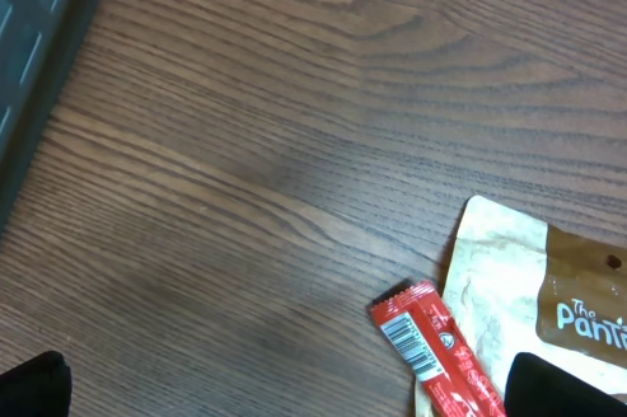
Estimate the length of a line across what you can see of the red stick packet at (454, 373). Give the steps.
Physical span: about 2.9 cm
Edge pixels: (426, 392), (476, 360)
Span in the image = sqrt((476 - 426)^2 + (392 - 360)^2) = 59 px
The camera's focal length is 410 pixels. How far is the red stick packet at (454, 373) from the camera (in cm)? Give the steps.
Distance from the camera = focal length * physical span / span in the image = 410 * 2.9 / 59 = 20.2 cm
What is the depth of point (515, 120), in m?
0.22
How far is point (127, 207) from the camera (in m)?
0.23
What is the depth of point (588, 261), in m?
0.21
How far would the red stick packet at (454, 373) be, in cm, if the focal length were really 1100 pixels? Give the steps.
Distance from the camera = focal length * physical span / span in the image = 1100 * 2.9 / 59 = 54.1 cm
